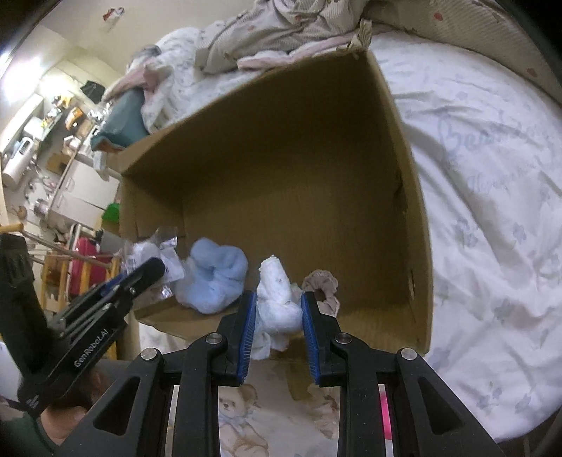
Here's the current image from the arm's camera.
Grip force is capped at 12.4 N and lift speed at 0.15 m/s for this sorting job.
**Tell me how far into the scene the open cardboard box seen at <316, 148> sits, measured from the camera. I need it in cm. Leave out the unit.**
20.6

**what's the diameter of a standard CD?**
About 12 cm

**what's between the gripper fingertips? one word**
Fabric

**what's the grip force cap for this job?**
The grip force cap is 12.4 N.

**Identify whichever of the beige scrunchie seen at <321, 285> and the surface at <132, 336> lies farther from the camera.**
surface at <132, 336>

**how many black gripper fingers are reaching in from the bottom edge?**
There are two black fingers.

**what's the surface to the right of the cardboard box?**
It's white quilted bedding.

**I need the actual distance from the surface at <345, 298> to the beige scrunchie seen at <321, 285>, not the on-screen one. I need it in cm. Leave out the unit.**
2.7

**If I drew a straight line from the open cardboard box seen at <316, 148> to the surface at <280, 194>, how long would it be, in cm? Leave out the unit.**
6.3

